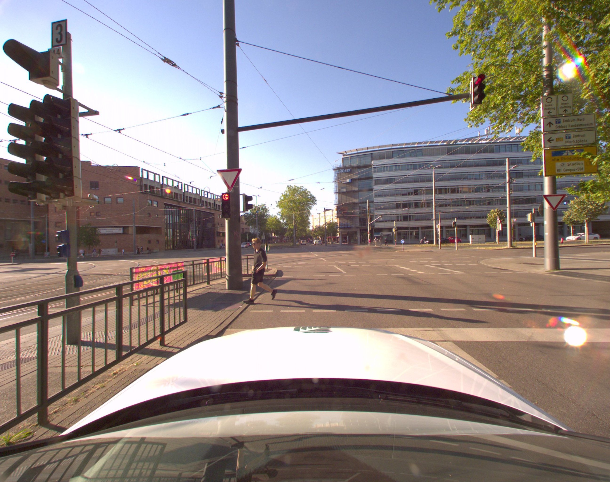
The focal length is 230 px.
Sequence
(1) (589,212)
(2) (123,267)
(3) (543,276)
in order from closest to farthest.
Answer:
(3) (543,276), (2) (123,267), (1) (589,212)

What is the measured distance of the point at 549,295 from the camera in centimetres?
604

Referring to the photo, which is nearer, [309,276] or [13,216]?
[309,276]

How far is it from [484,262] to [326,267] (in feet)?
33.3

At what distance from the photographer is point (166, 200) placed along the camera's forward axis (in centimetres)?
6209

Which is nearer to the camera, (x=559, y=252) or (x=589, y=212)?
(x=559, y=252)

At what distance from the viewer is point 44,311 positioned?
5.86 m

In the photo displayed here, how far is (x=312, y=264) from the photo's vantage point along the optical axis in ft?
49.9

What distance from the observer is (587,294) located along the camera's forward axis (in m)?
6.17

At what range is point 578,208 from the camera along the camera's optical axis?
26.4 m

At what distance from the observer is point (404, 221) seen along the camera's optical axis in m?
58.7

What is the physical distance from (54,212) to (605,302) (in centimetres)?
7861

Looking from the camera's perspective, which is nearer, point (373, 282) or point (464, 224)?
point (373, 282)

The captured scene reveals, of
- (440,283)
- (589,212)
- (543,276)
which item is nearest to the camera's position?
(440,283)

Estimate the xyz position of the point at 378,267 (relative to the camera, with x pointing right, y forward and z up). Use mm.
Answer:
(3813, 12615, -1524)

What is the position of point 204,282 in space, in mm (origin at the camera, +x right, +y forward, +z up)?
(-4168, 9047, -1688)

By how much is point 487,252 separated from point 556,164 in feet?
43.5

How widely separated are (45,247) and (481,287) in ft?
279

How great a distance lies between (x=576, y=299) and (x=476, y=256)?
14.1m

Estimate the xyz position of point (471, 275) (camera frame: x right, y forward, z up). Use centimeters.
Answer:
(677, 951, -147)

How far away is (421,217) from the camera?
5819cm

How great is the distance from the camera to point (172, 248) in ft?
207

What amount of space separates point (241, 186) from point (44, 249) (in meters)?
78.6
